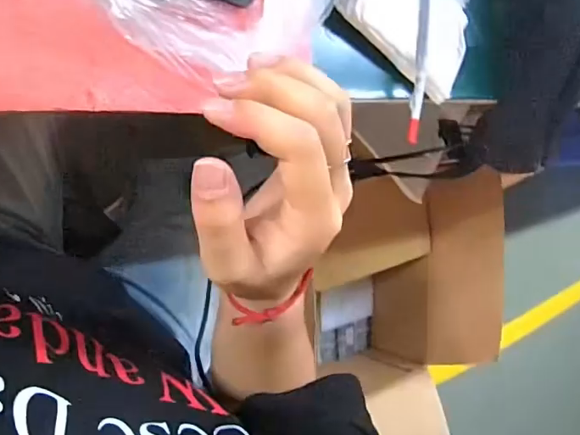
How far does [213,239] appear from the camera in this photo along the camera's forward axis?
0.688 ft

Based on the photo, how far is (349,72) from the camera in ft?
1.084

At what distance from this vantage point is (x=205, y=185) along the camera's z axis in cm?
19.9

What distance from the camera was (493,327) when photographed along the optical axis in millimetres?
1038

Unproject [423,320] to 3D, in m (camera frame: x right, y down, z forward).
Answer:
(0.297, 0.217, 1.078)

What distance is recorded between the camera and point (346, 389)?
0.421 m

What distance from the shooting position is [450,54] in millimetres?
345

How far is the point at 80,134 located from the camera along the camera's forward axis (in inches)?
19.14

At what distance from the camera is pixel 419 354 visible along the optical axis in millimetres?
1098

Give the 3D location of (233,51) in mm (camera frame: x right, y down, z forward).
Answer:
(-25, -79, 240)

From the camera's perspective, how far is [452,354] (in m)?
1.067
